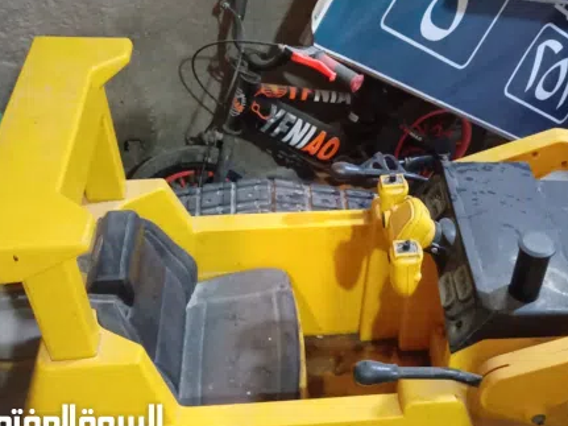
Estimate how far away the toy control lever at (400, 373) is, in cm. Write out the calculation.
Edge pixels: (353, 373), (480, 375)
Real size ≈ 15.1 cm
Apparent size = √((480 - 353)² + (375 - 373)²) = 127 px
Focal length ≈ 810 px
Distance from the camera = focal length · real size / apparent size = 810 · 15.1 / 127 = 96.3 cm
